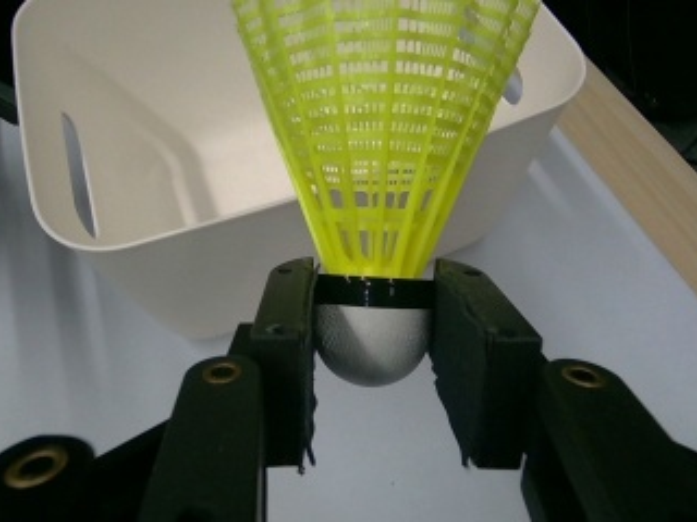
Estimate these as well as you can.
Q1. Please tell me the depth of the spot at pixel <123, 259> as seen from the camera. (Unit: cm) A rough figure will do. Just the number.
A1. 19

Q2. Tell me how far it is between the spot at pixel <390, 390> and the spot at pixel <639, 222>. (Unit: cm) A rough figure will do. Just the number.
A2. 25

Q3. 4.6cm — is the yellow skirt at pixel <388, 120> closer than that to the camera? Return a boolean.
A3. false

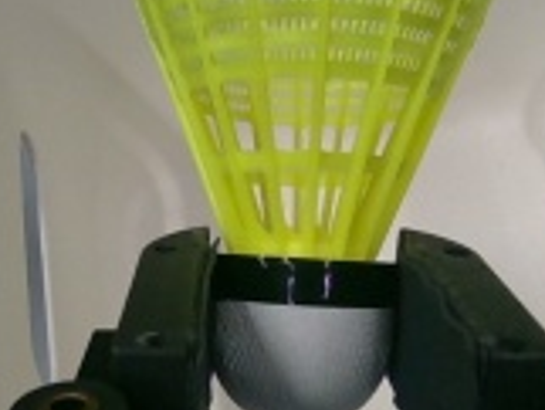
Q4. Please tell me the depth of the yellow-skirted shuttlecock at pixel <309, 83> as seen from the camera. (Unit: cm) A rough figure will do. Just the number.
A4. 9

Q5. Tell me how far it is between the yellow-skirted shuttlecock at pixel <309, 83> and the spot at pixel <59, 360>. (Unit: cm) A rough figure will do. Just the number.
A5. 15

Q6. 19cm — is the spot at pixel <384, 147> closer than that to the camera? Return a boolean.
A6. true

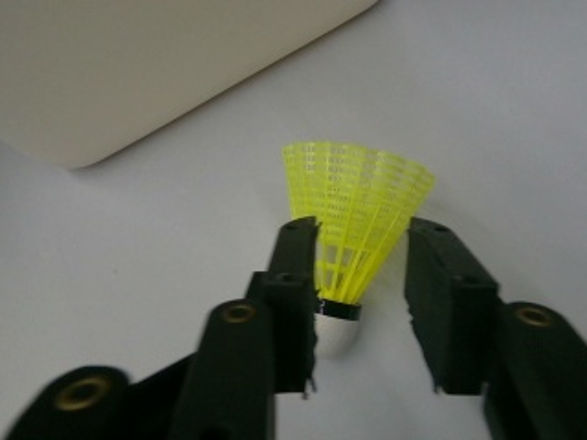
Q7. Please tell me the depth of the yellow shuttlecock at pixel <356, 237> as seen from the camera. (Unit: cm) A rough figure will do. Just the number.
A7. 15

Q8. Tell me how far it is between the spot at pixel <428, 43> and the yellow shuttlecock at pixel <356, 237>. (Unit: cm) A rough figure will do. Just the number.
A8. 15

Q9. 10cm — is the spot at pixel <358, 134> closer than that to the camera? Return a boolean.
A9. false

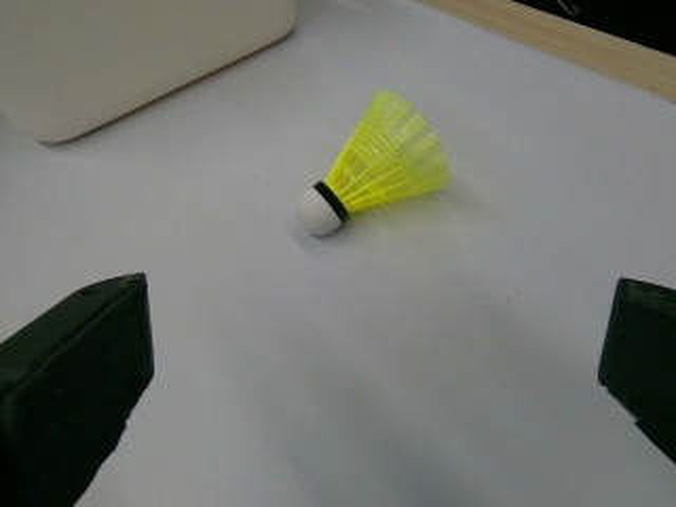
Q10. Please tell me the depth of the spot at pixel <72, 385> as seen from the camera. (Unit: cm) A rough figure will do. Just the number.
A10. 6

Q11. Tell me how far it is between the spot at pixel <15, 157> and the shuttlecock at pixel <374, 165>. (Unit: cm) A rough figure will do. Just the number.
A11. 27

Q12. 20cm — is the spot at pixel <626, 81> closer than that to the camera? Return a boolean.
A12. false

